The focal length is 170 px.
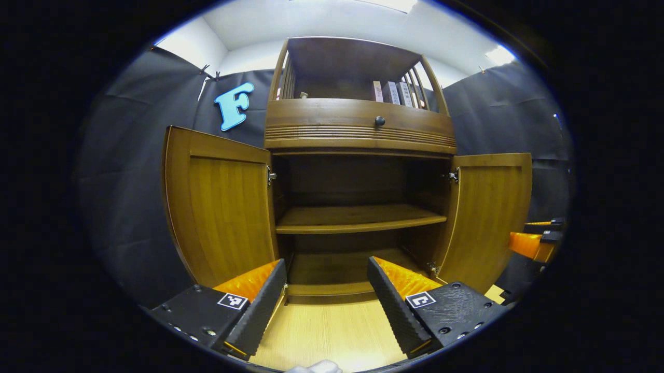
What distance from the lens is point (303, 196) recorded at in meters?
0.720

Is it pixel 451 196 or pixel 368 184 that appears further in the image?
pixel 368 184

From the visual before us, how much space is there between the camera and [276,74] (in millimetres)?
345

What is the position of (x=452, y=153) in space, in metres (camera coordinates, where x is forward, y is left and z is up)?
(0.383, -0.366, 0.124)

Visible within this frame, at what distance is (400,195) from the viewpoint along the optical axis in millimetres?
756

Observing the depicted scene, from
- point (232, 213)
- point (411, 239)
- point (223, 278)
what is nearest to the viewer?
point (223, 278)

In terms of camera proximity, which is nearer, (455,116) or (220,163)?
(220,163)

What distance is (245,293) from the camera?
7.9 centimetres

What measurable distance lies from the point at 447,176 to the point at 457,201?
96mm

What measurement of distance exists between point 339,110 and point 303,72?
500 mm

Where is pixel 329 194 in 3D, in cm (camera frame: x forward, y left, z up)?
(72.8, -0.4, -2.2)

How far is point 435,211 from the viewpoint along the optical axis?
49.4 centimetres

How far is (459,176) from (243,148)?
537mm

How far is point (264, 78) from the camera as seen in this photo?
72.1cm

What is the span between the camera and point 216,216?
0.592 ft

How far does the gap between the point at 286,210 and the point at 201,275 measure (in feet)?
1.577

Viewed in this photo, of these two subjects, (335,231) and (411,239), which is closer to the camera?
(335,231)

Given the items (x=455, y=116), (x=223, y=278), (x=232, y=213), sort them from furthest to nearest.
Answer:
(x=455, y=116)
(x=232, y=213)
(x=223, y=278)

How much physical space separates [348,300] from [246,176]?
571mm

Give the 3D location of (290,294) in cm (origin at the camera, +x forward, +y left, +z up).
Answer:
(44.5, 13.0, -39.9)

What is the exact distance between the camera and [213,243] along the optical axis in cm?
16.5

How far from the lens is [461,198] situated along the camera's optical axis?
1.208 feet

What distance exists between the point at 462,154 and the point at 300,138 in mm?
1102
